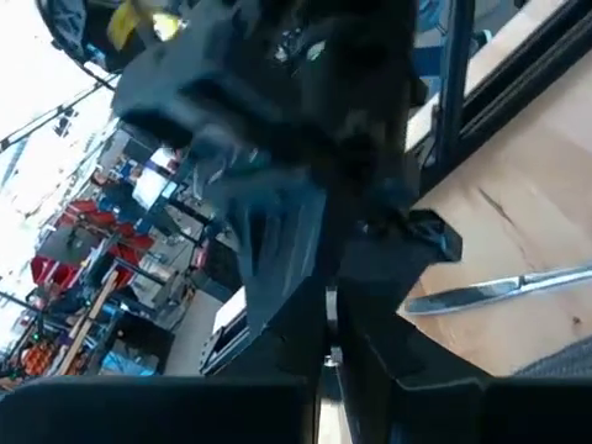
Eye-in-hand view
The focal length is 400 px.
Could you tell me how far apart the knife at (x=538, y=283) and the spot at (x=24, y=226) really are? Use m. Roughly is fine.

4.44 m

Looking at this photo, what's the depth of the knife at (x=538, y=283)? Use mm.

296 mm

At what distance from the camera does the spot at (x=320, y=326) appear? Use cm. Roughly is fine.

8 cm

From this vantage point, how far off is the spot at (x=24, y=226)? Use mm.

3759 mm

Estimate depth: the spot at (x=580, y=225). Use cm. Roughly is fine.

30 cm

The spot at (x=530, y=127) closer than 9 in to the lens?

nope

